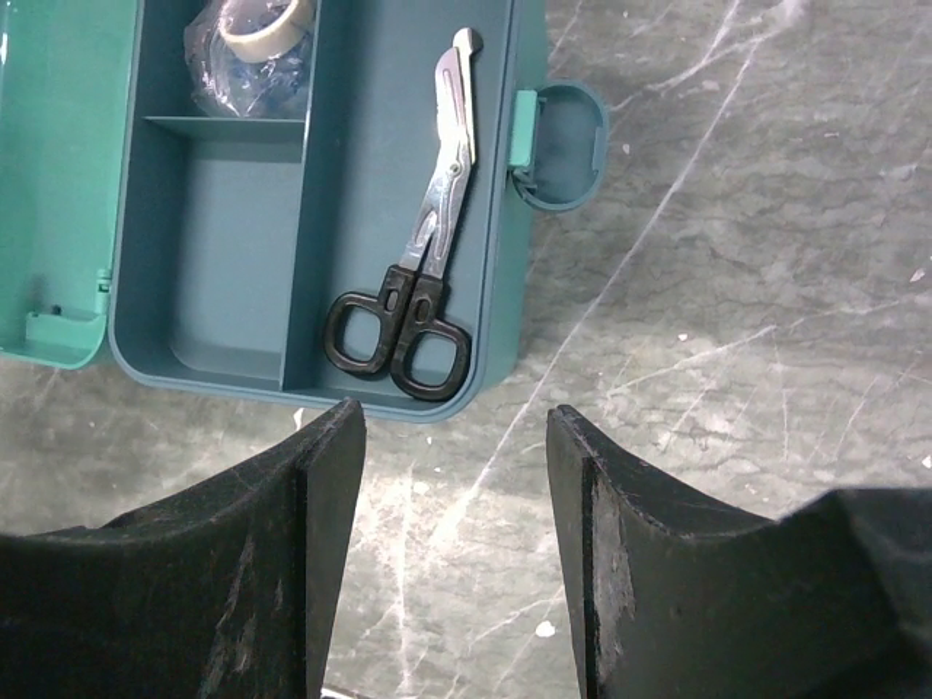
side shift to align with the bagged tape roll seen at (255,37)	3 inches to the left.
the bagged tape roll seen at (255,37) forward distance from tips along the tool axis	6 inches.
